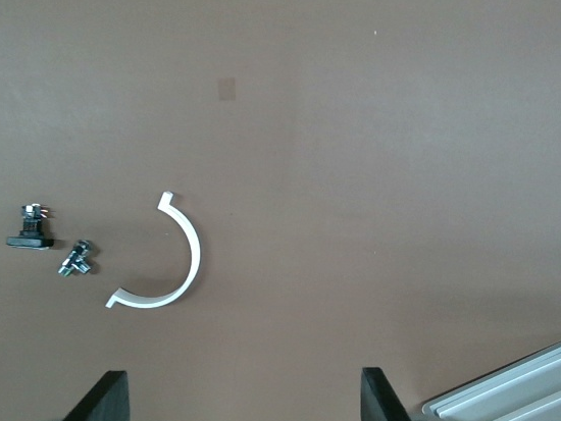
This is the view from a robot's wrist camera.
the spot at <424, 216> z distance from camera: 0.578 metres
the spot at <10, 270> depth value: 0.583 metres
the spot at <332, 18> camera range: 0.544 metres
